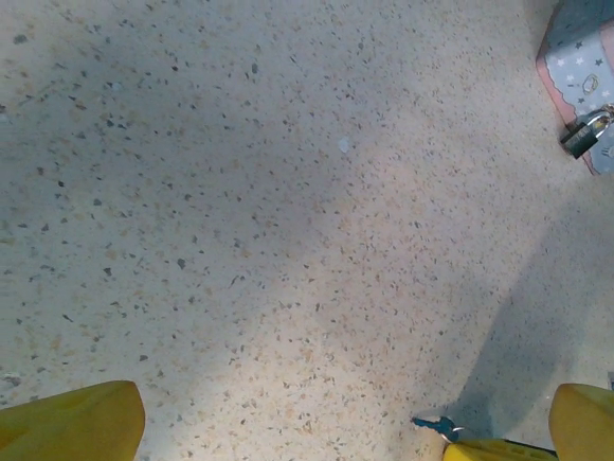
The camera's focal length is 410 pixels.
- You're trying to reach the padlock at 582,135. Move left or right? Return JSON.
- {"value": "right"}
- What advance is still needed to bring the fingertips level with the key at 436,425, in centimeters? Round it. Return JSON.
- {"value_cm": 12}
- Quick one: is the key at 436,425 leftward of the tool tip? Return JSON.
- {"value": false}
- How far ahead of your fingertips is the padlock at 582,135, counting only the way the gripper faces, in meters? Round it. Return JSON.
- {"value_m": 0.37}
